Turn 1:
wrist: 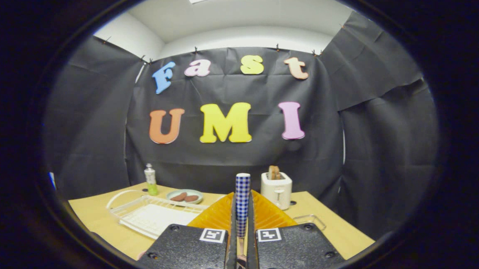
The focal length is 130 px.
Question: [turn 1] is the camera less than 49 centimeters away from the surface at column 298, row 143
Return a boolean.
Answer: false

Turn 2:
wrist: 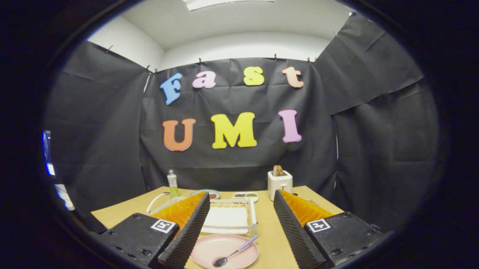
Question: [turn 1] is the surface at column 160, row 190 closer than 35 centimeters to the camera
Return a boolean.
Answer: false

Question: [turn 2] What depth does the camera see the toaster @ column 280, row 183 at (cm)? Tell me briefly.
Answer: 63.0 centimeters or so.

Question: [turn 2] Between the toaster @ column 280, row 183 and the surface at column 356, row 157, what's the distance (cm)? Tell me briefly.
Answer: About 66.8 centimeters.

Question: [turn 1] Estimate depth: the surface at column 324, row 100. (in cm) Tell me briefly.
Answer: 88.2 centimeters from the camera.

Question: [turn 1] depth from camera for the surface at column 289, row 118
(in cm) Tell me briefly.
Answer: Close to 88.4 centimeters.

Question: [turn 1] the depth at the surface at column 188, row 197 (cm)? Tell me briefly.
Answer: 60.5 centimeters.

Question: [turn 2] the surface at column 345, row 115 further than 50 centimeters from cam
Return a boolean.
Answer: true

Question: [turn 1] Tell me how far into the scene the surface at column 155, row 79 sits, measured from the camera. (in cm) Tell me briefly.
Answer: Roughly 93.8 centimeters from the viewpoint.

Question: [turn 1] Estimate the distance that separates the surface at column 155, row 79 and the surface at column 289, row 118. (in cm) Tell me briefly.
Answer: About 120.3 centimeters apart.

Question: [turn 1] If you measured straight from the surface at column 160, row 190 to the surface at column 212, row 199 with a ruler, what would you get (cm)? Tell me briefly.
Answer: 36.9 centimeters or so.

